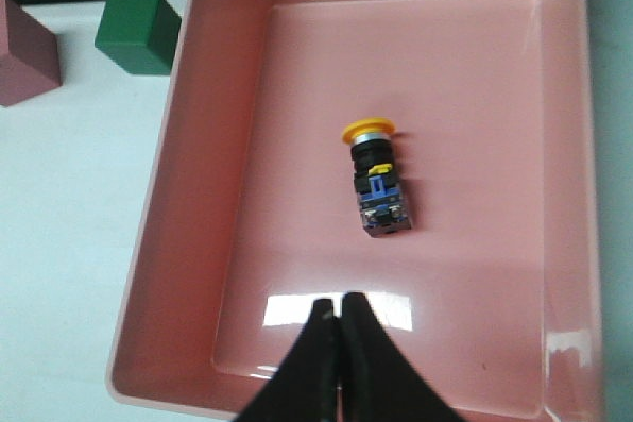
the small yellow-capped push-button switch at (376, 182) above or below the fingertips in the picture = above
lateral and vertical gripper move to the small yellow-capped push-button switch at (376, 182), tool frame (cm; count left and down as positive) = (-2.2, 3.4)
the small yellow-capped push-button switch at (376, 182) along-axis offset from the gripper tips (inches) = 7.9
